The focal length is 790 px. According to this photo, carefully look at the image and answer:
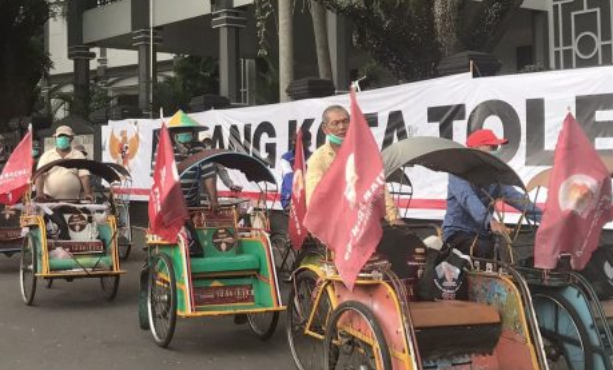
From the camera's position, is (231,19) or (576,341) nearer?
(576,341)

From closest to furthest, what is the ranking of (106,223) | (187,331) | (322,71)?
1. (187,331)
2. (106,223)
3. (322,71)

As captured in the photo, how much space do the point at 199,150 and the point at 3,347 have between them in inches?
109

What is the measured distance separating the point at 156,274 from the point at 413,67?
16.1 feet

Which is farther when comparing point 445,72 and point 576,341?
point 445,72

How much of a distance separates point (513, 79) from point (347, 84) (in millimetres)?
7566

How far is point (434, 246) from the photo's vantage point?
16.5 ft

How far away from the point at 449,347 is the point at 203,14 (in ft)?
50.2

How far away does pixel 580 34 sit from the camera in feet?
55.5

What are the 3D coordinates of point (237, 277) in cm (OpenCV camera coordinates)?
(-60, 80, 681)

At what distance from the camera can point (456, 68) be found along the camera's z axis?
917 cm

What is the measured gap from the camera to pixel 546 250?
4710 millimetres

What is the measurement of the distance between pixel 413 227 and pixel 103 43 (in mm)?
19290

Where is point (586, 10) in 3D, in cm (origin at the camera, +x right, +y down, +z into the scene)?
(593, -370, 1677)

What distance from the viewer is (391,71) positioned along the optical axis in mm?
10701

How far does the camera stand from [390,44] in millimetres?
10187

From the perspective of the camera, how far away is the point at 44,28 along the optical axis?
3161 centimetres

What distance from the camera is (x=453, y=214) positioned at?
5.50m

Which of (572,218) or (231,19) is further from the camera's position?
(231,19)

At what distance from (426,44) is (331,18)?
7.32m

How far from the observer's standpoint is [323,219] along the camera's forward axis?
4.52 metres

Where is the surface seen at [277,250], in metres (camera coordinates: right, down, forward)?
(-0.40, 0.88, 10.62)

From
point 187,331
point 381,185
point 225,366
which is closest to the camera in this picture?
point 381,185
